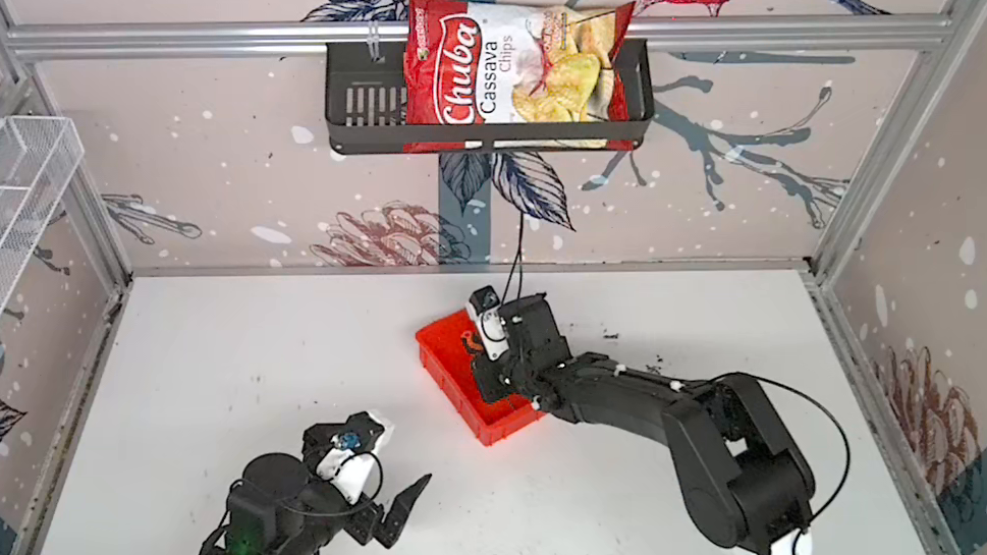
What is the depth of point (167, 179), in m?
1.133
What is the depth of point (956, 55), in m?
0.956
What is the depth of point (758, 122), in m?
1.078
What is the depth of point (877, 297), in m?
1.137
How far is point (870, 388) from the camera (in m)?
1.136
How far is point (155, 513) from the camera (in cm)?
96.3
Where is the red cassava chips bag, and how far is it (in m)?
(469, 61), 0.891 m
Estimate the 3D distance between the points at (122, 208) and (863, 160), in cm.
114.4
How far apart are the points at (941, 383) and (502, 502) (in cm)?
61.2
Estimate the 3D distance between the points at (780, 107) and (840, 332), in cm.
38.7
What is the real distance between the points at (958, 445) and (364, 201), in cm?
89.8
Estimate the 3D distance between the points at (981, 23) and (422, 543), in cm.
94.6
